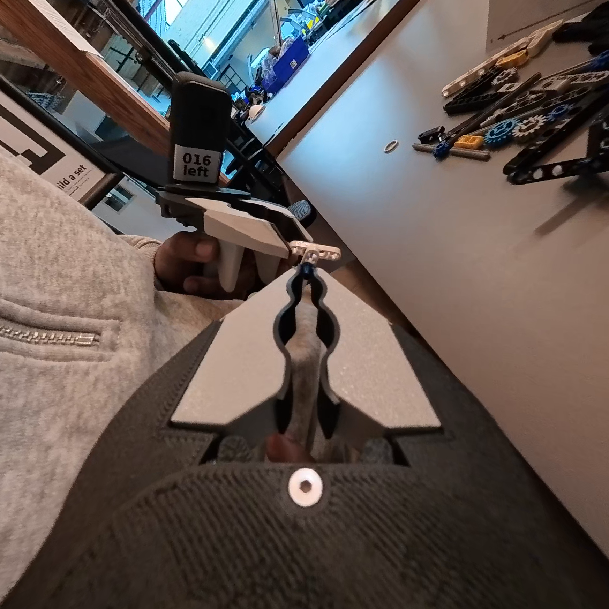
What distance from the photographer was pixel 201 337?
89mm

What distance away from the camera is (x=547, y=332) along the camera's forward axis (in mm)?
116

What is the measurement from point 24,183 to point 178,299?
0.110 m

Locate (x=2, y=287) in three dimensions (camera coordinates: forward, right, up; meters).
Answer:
(0.123, -0.130, 0.008)

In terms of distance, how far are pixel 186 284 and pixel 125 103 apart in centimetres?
184.4

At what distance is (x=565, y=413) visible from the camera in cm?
10.0

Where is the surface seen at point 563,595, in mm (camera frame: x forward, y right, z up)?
(42, 37, -42)

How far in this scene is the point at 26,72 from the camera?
3.849m

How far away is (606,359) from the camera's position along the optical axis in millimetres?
100

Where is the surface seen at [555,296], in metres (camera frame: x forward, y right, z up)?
(0.121, 0.109, 0.004)

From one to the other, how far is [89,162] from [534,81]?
717 mm

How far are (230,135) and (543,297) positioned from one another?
1.683 m

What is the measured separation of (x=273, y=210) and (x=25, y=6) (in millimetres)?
2017

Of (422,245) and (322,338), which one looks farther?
(422,245)

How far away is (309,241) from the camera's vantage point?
0.547 ft

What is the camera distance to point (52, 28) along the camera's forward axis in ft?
4.095

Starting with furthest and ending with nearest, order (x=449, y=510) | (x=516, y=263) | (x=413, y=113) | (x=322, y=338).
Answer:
(x=413, y=113)
(x=516, y=263)
(x=322, y=338)
(x=449, y=510)

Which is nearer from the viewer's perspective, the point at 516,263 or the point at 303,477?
the point at 303,477

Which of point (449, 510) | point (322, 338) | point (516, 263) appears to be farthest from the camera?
point (516, 263)

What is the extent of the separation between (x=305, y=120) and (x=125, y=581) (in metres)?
0.814

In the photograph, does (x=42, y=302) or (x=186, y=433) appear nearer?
(x=186, y=433)

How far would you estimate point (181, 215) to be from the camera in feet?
0.613

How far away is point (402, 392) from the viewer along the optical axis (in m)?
0.072
